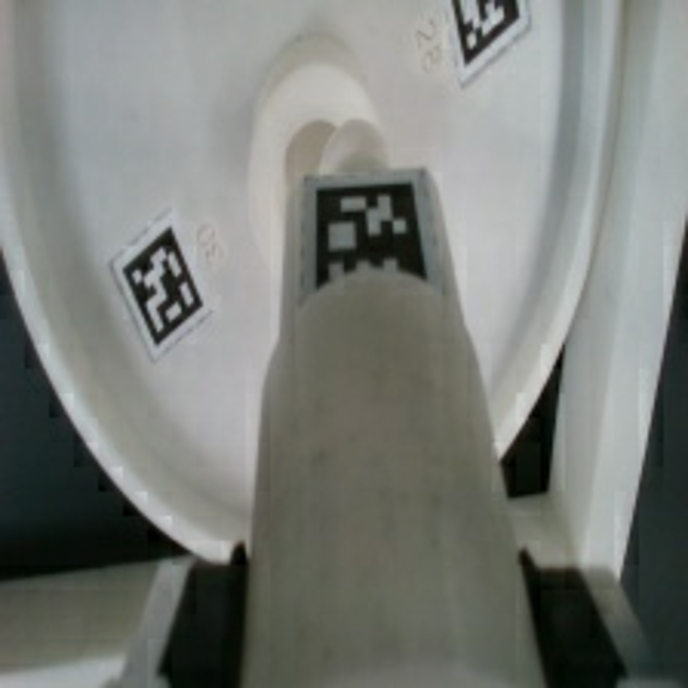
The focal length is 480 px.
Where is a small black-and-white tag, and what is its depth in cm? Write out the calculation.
Location: (158, 284)
Endpoints: (128, 299), (193, 273)
Apparent span = sqrt((193 - 128)^2 + (299 - 273)^2) = 70 px
True span ≈ 2.4 cm
Depth = focal length * true span / apparent span = 480 * 2.4 / 70 = 16.5 cm
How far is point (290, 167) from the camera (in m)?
0.15
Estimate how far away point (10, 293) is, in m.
0.17
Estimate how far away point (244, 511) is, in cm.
20.0
